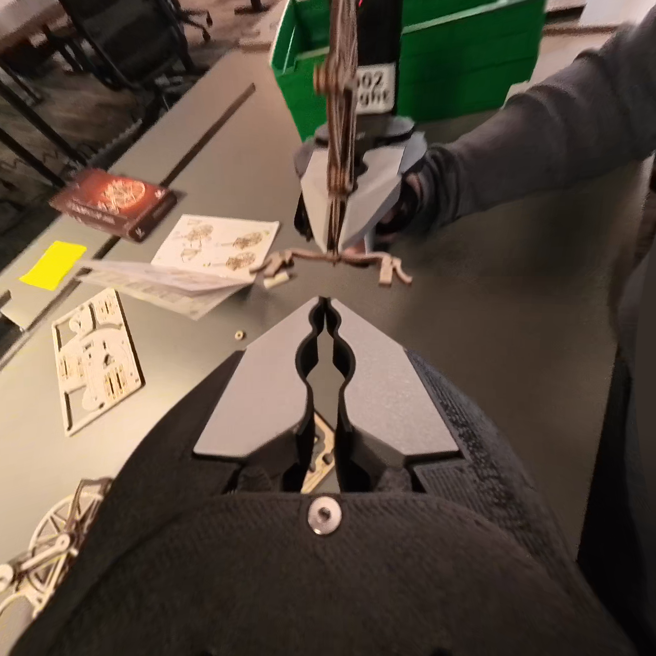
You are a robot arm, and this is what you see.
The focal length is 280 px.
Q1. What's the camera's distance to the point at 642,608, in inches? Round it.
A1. 6 in

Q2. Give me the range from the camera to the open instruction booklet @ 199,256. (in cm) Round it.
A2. 35 cm

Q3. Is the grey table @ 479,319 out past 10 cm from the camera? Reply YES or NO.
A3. YES

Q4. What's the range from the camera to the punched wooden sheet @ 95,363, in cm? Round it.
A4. 31 cm

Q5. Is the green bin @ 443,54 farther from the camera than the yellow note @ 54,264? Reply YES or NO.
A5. NO

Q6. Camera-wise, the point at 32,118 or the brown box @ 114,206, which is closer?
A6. the brown box @ 114,206

